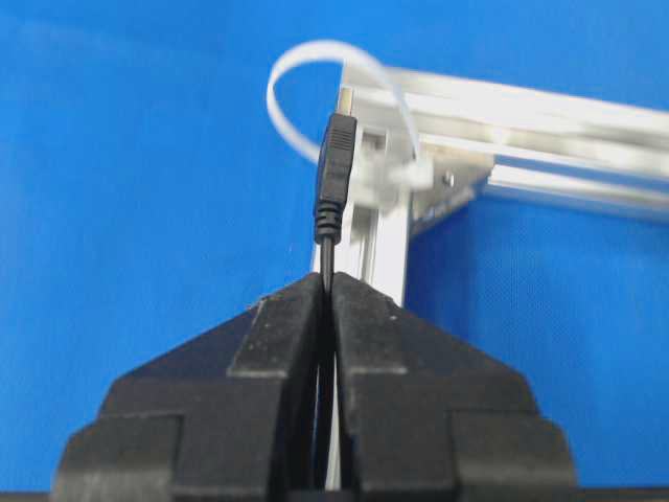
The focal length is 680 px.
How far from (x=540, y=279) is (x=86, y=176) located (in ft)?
0.538

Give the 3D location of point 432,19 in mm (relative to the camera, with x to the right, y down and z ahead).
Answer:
(43, -102, 286)

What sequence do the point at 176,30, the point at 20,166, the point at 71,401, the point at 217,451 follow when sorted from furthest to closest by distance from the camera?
the point at 176,30 → the point at 20,166 → the point at 71,401 → the point at 217,451

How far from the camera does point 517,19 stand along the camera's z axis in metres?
0.290

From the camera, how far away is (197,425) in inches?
3.17

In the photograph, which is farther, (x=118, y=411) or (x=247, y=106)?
(x=247, y=106)

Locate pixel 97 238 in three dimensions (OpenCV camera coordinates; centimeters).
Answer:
(-7.9, -0.7, 23.1)

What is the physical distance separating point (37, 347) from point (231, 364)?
5.55 inches

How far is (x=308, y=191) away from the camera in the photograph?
9.64 inches

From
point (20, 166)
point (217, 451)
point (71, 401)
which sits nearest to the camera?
point (217, 451)

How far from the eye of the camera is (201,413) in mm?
82

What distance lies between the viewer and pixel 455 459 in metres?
0.078

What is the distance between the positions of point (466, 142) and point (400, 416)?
0.524 feet

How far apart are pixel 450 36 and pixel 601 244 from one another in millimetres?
107

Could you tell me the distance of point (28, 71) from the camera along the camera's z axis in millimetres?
258

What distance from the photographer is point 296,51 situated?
268 millimetres

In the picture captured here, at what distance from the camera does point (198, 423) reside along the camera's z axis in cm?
8.1

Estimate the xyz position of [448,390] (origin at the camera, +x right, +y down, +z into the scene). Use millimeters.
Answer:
(15, 17, 88)

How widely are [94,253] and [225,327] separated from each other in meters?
0.130

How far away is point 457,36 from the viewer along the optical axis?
28.3 cm

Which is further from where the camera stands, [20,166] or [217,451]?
[20,166]

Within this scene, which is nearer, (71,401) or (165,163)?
(71,401)

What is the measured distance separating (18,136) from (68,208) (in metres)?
0.037
